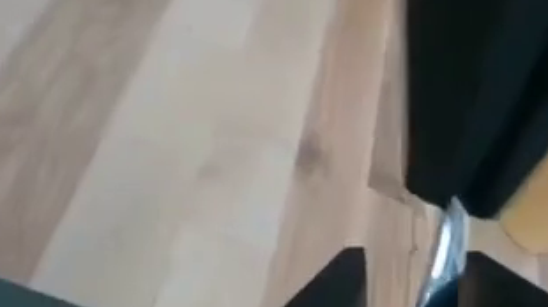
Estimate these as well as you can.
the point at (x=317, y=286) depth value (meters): 0.086
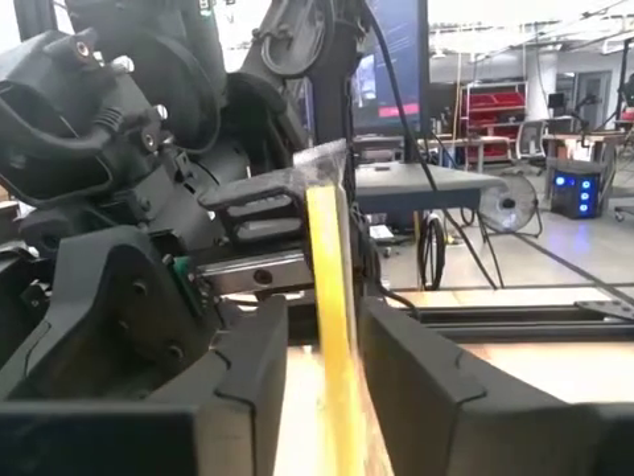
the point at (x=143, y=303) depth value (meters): 0.129
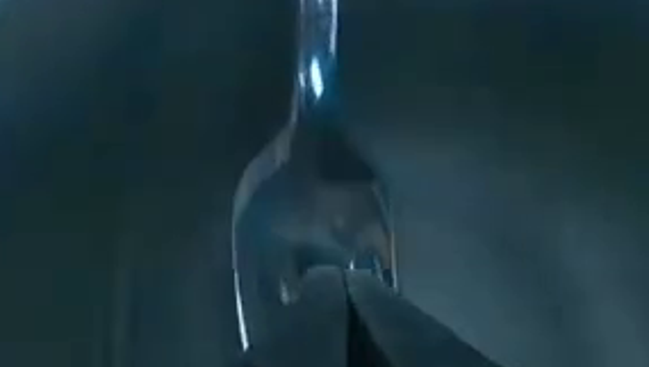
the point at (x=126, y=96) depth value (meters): 0.118
